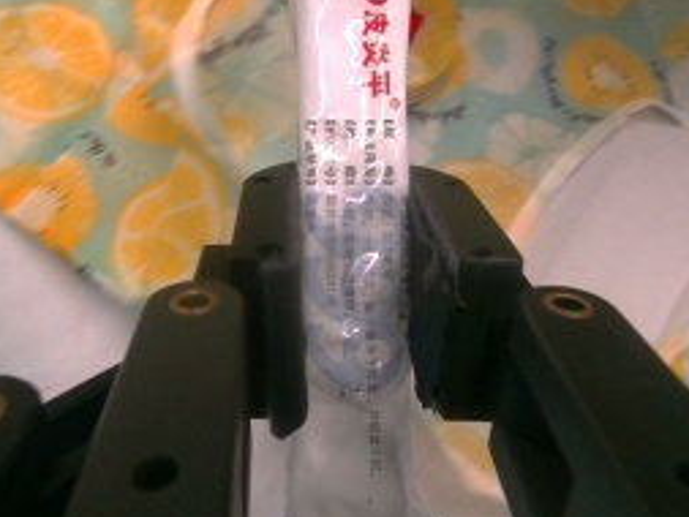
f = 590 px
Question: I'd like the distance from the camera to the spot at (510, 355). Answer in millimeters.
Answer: approximately 78 mm

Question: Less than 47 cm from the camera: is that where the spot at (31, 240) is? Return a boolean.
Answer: true

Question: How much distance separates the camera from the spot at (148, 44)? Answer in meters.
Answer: approximately 0.229 m

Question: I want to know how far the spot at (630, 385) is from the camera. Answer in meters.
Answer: approximately 0.064 m

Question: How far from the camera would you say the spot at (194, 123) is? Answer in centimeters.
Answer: approximately 16.6 cm

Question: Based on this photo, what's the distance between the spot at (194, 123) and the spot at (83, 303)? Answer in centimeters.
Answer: approximately 7.7 cm

